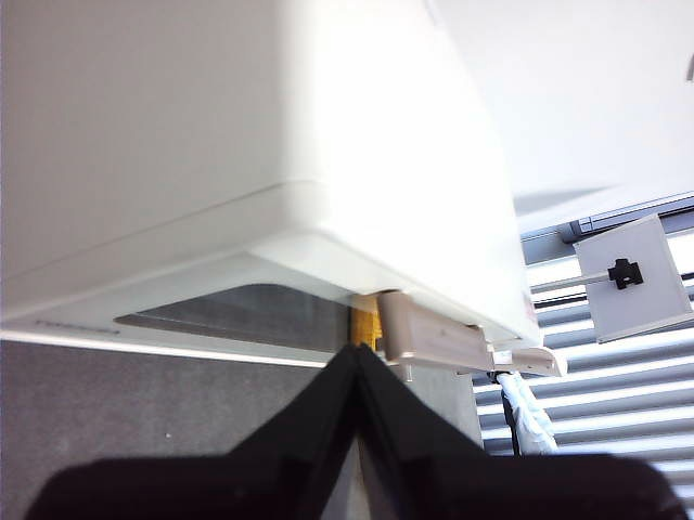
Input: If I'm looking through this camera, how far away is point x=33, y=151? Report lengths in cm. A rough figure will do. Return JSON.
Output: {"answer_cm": 19}
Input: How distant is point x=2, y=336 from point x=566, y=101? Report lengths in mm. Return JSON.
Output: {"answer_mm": 830}
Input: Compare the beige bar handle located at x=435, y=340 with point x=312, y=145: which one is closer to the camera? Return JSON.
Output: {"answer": "point x=312, y=145"}
